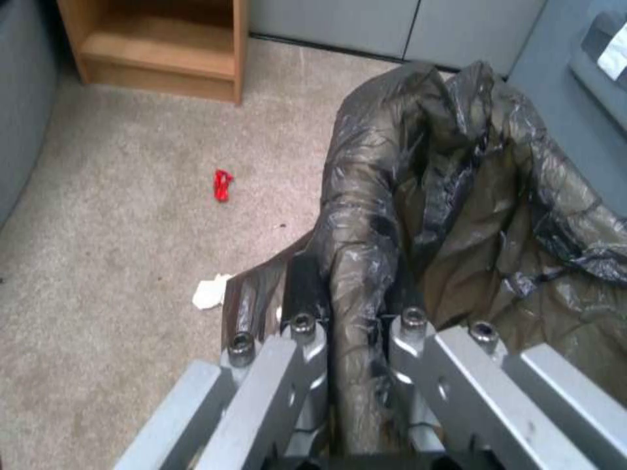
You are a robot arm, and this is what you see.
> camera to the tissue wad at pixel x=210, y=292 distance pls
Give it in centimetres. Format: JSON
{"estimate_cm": 60.0}
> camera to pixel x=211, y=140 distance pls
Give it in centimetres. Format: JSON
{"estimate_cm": 82.9}
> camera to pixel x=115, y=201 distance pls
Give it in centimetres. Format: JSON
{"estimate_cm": 67.7}
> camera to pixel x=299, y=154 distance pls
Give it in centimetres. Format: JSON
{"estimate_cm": 85.8}
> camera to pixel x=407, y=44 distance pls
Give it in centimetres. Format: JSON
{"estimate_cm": 119.4}
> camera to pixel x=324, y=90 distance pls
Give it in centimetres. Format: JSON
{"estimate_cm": 104.0}
